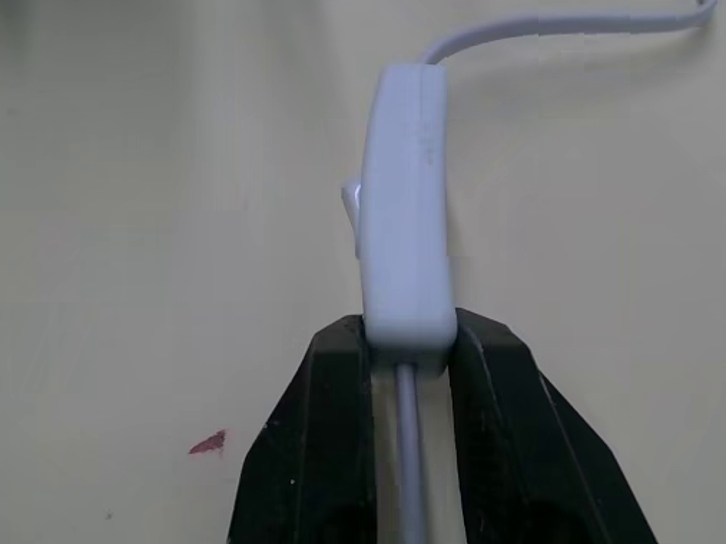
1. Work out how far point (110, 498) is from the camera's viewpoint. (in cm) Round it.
10
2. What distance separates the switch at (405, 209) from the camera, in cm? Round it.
9
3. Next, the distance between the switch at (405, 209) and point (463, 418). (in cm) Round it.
3
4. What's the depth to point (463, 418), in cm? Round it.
8
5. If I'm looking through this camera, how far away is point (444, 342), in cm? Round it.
8
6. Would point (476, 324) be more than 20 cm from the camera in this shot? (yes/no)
No.
